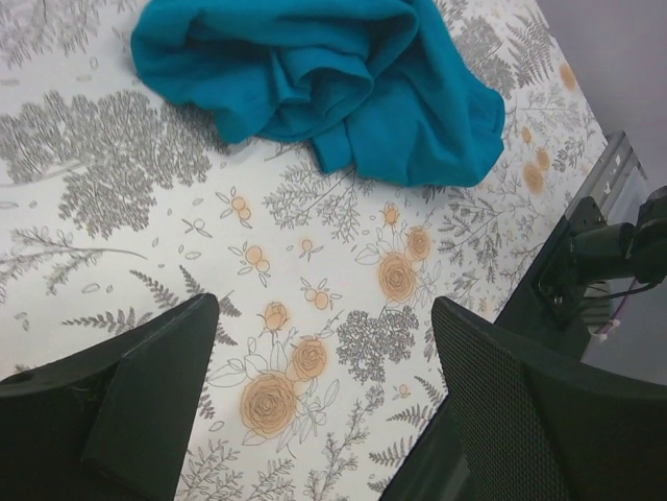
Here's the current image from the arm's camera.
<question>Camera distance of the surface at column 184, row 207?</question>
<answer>about 26.0 centimeters</answer>
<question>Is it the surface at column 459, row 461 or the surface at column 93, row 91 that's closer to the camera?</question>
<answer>the surface at column 93, row 91</answer>
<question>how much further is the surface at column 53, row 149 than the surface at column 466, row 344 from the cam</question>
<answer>about 11.6 centimeters</answer>
